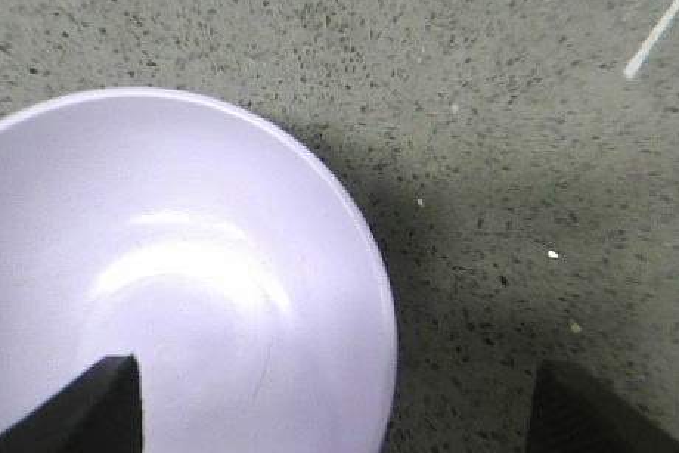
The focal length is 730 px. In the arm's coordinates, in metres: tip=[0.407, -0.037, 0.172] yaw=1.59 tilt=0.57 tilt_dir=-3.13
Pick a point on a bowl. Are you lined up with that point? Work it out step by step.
Bowl: pixel (151, 223)
Where the gripper would land: (333, 398)
Gap right in the picture ~ -0.056 m
Gap up in the picture ~ 0.051 m
Picture right, in the arm's axes = (cos(yaw), sin(yaw)) = (cos(1.59), sin(1.59)) = (-0.019, 1.000)
Picture up, in the arm's axes = (-sin(yaw), cos(yaw)) = (-1.000, -0.019)
Move = gap right * picture right + gap up * picture up = -0.056 * (-0.019, 1.000) + 0.051 * (-1.000, -0.019) = (-0.050, -0.057) m
Goal = tip + move = (0.407, -0.037) + (-0.050, -0.057) = (0.357, -0.094) m
Distance to move = sqrt((-0.050)**2 + (-0.057)**2) = 0.076 m
Lined up (within 0.02 m)? 0.076 >= 0.02, so no
